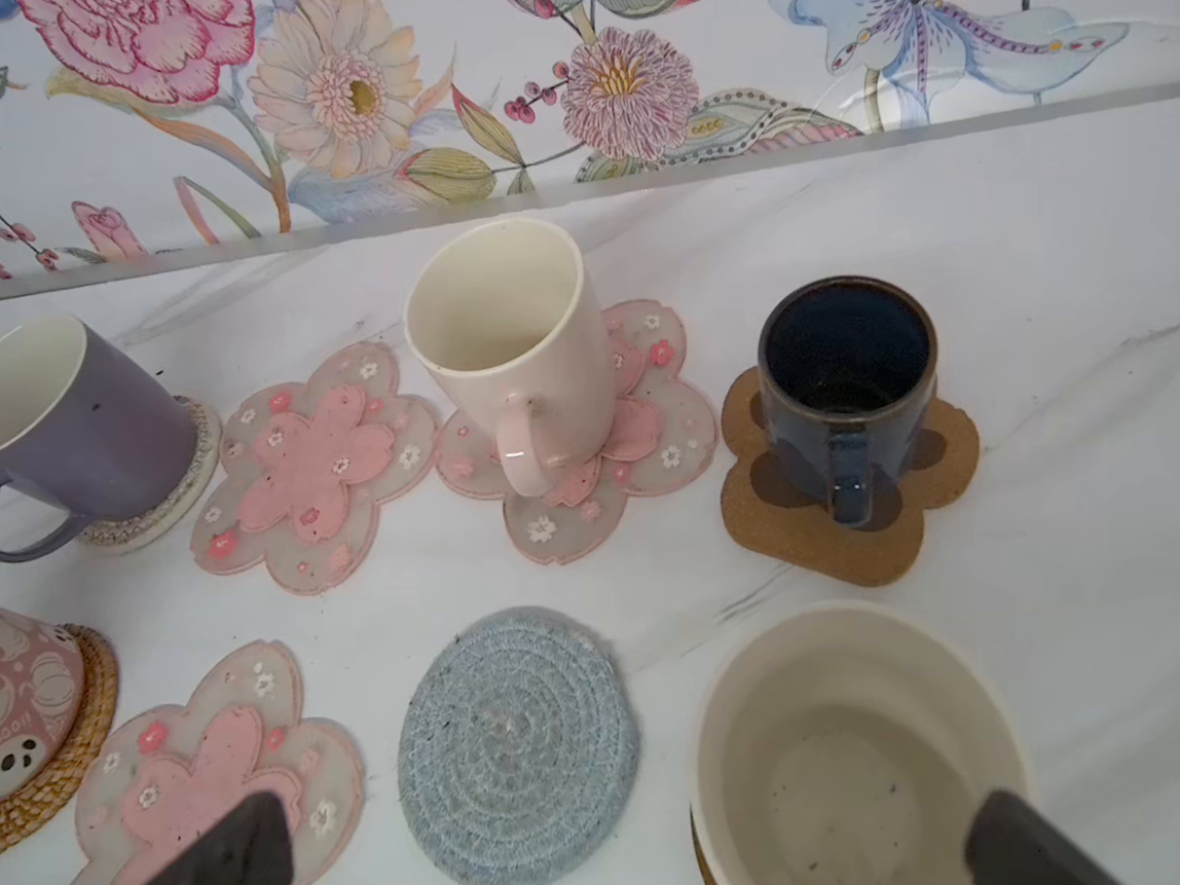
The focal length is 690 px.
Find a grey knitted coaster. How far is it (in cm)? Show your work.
Pixel: (520, 743)
Edges: (418, 688), (616, 820)
Apparent size = sqrt((616 - 418)^2 + (820 - 688)^2) = 238 px
Real size: about 10.7 cm
Depth = focal length * real size / apparent size = 690 * 10.7 / 238 = 31.0 cm
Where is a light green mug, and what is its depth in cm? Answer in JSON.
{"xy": [856, 743], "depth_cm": 25.7}
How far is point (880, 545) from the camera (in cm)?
30.0
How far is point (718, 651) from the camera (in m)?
0.302
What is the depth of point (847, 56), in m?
0.430
